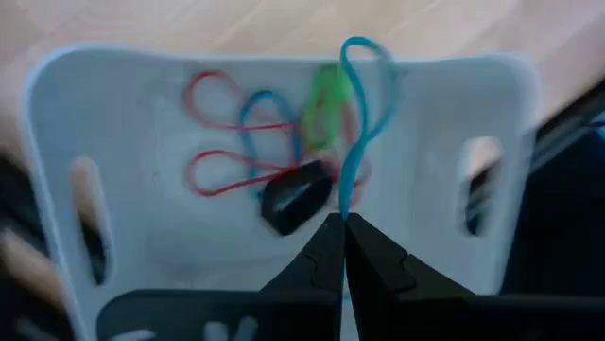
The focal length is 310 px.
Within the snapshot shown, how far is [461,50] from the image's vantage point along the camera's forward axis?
0.206 metres

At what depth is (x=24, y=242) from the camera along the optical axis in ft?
0.543

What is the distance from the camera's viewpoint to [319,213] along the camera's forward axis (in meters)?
0.211

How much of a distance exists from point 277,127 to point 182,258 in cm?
10.7

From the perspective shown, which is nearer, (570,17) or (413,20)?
(413,20)

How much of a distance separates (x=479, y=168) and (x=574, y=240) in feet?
0.457

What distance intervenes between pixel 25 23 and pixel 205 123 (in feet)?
0.312

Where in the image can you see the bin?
(124,104)

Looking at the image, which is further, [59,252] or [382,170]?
[382,170]

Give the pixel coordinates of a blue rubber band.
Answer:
(351, 166)

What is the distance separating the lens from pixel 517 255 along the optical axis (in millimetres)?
273

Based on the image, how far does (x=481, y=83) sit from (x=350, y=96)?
0.244 feet

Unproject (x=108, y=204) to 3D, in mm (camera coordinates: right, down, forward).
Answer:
(-88, 13, 136)

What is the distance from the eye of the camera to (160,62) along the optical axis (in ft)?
0.541

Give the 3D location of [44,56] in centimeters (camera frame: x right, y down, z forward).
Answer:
(-13.2, -6.0, 15.4)

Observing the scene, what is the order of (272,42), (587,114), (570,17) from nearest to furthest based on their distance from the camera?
(272,42) < (570,17) < (587,114)

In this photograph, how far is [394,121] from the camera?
0.680 ft

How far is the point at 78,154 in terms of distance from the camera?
0.118 meters

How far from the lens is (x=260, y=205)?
202mm
